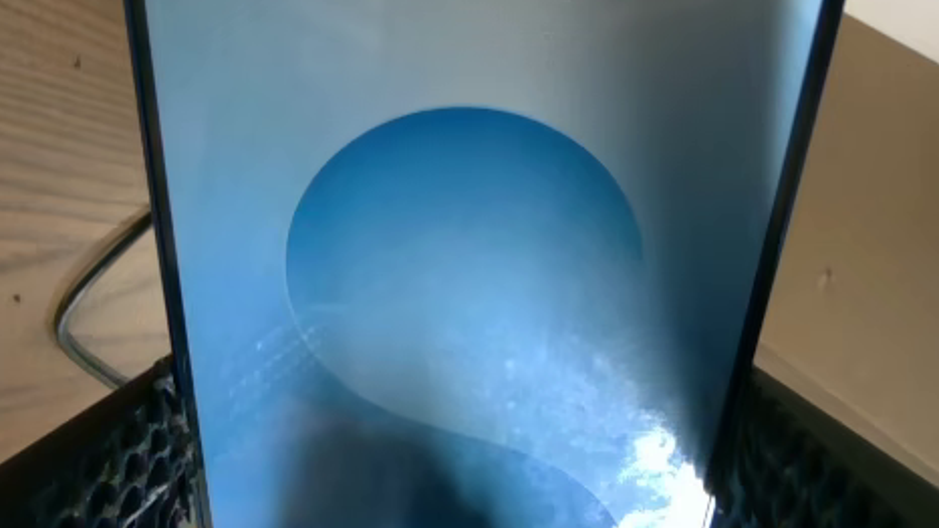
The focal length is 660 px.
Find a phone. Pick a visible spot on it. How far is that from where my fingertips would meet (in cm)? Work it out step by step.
Where the fingertips would meet: pixel (454, 403), depth ≈ 9.5 cm
Phone: pixel (484, 29), depth ≈ 7.1 cm
Ahead = object depth - fingertip depth = 7.1 - 9.5 = -2.4 cm
Right of the fingertips ≈ 0.4 cm
Down from the fingertips ≈ -4.9 cm
Total distance = √(ahead² + right² + down²) = √((-2.4)² + 0.4² + (-4.9)²) = 5.5 cm
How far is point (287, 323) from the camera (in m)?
0.082
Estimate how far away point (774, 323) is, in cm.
82.4
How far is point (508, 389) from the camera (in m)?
0.085
